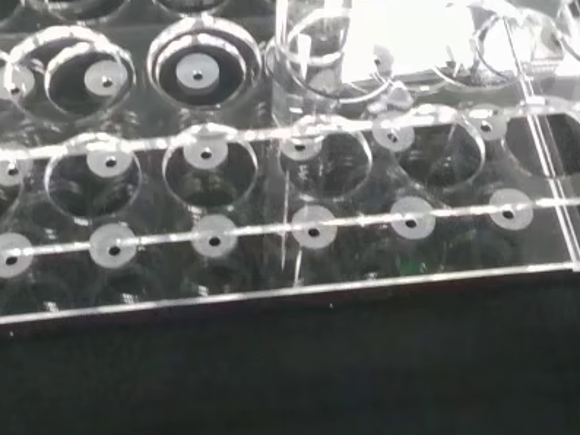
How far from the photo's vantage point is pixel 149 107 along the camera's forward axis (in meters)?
0.156

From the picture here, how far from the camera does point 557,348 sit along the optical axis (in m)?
0.207

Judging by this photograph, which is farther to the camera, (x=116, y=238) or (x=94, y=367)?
(x=94, y=367)

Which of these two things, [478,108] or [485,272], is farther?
[485,272]

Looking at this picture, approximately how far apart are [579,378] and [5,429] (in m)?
0.126

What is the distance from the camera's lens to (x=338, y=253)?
0.701ft

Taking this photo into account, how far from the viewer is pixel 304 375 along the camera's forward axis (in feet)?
0.656

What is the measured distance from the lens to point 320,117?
0.507ft

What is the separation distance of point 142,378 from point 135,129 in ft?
0.222

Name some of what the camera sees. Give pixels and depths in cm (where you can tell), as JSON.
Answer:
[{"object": "tube", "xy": [316, 16], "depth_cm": 16.2}, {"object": "rack", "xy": [216, 145]}]

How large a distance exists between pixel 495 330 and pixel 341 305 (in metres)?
0.036

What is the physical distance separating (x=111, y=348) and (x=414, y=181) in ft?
0.252

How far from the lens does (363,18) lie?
0.532 ft

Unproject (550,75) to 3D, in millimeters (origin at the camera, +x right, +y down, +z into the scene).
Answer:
(45, -25, 157)

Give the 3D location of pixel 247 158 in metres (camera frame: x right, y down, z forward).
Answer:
(-0.009, -0.013, 0.194)

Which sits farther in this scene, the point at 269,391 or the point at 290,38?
the point at 269,391

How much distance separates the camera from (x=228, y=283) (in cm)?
20.9

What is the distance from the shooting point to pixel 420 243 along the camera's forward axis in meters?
0.216
